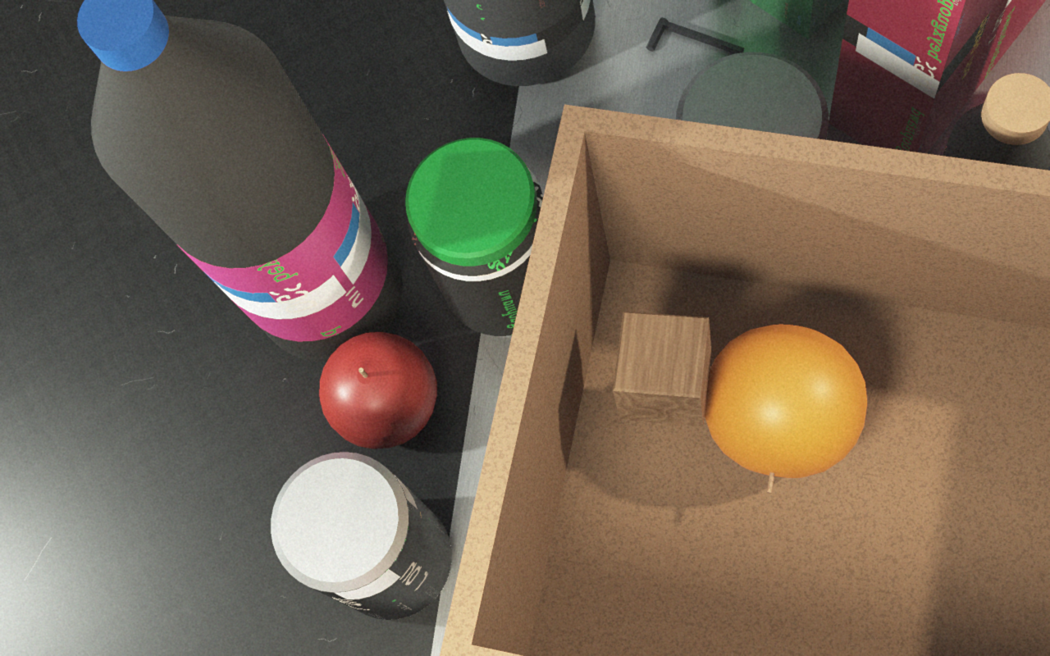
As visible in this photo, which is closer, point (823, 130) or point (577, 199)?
point (577, 199)

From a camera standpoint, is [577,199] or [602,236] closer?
[577,199]

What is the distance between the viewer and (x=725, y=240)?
0.735 meters

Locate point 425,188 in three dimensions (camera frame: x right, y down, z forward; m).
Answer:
(-0.049, -0.069, 0.695)

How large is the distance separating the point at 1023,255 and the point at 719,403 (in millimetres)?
162

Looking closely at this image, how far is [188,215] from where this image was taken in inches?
23.68

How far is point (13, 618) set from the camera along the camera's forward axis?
30.91 inches

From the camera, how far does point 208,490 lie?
79.4 cm

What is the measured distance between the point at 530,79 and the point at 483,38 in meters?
0.050

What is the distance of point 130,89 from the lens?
1.807ft

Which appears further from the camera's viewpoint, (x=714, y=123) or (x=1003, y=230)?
(x=714, y=123)

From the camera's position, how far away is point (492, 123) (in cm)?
84.3

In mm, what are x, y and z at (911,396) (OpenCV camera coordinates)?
(208, 37, 754)

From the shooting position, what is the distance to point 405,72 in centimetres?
86.1

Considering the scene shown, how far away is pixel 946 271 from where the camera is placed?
2.330 ft

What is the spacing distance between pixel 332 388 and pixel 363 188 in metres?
0.150

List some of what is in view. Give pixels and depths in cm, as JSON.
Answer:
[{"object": "hex key", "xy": [690, 34], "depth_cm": 83.7}, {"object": "bottle", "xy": [238, 174], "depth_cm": 58.6}]

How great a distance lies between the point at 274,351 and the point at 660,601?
26.5 centimetres
